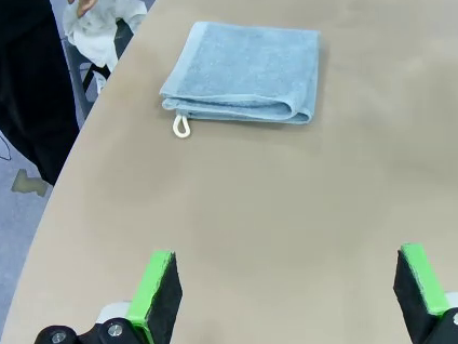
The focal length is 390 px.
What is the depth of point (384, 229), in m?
0.391
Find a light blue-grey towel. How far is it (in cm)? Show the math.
Location: (234, 73)
Edges: (174, 68), (317, 80)
Span in pixels = sqrt((317 - 174)^2 + (80 - 68)^2) = 144 px
Physical span ≈ 19.7 cm
Distance = focal length * physical span / span in pixels = 390 * 19.7 / 144 = 53.4 cm
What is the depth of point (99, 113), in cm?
47.5
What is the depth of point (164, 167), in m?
0.428
